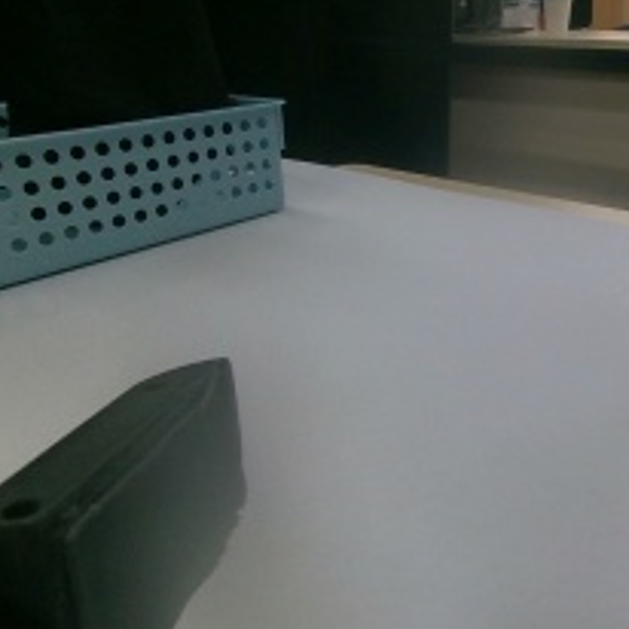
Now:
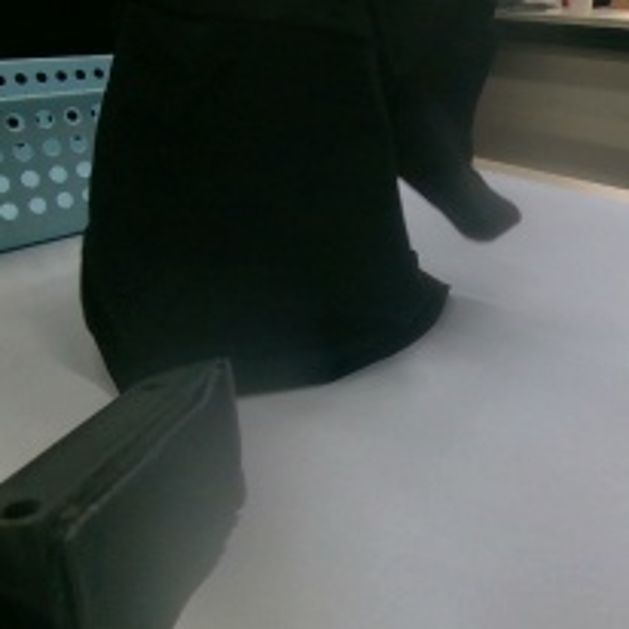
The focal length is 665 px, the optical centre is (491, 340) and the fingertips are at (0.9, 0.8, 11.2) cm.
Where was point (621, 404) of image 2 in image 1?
[605, 414]
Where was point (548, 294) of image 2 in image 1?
[529, 310]
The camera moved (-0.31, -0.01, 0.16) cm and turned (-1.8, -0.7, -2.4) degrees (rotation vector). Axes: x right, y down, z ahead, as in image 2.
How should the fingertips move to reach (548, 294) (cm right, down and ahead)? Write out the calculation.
In image 1: (529, 310)
Lens distortion: small
With the camera's turn undone = (529, 310) rotated by (1.8, 0.7, 2.4) degrees = (539, 291)
Disparity in x = 539 - 548 = -9 px, too small to triangulate
Estimated depth ≈ 35.4 cm
Right of the camera = (x - centre x) · depth / focal length = (548 - 491) · 35.4 / 665 = 3.0 cm
Down from the camera = (y - centre y) · depth / focal length = (294 - 340) · 35.4 / 665 = -2.4 cm
Offset = (right, down, depth) - fingertips = (3.0, -2.4, 35.4) - (0.9, 0.8, 11.2) = (2.1, -3.2, 24.2) cm
Is that point where the fingertips would close? no
